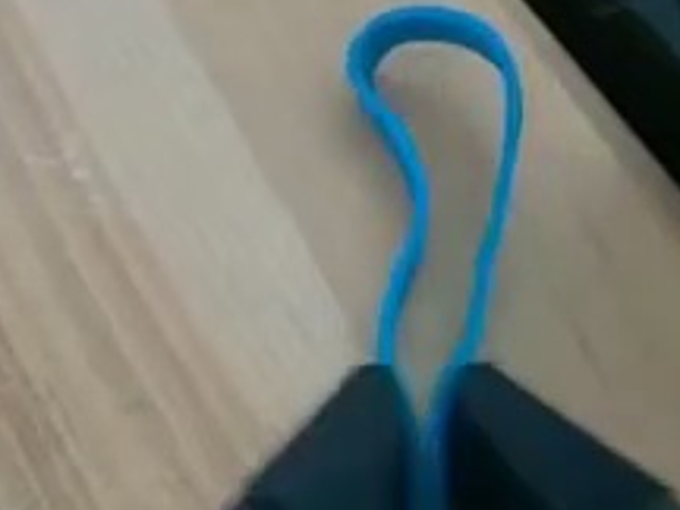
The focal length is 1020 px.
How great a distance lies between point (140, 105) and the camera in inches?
5.09

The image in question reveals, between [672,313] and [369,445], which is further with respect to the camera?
[672,313]

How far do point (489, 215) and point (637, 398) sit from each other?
2.7 centimetres

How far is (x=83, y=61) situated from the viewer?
0.436 feet

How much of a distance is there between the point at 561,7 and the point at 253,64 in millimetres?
43

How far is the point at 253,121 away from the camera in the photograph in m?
0.13

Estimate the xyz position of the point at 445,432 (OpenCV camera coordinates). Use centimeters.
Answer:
(1.1, 1.8, 10.6)

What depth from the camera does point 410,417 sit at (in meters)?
0.10

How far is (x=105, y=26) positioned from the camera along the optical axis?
136 mm

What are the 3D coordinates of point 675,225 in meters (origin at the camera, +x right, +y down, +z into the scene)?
(0.040, -0.004, 0.122)

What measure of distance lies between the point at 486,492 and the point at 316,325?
3.2 cm

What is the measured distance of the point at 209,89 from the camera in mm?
131

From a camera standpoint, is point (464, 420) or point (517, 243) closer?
point (464, 420)

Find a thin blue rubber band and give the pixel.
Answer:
[436,247]

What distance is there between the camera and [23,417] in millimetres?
107

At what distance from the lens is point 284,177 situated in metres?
0.12

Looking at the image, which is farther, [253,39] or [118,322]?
[253,39]

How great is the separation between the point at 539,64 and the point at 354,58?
2.6cm
